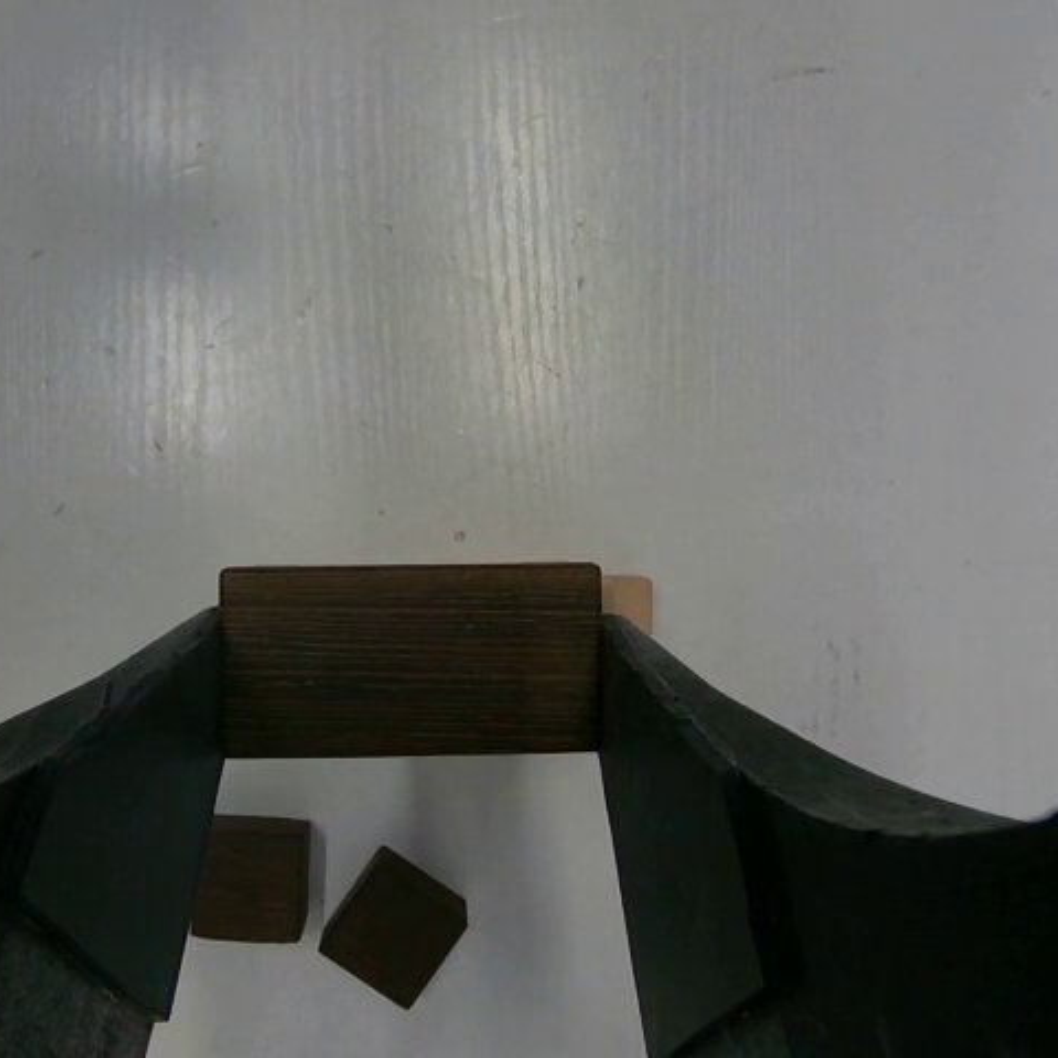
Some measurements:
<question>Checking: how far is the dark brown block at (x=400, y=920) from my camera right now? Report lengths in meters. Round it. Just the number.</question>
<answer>0.23</answer>
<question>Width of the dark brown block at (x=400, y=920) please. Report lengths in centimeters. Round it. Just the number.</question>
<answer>3</answer>
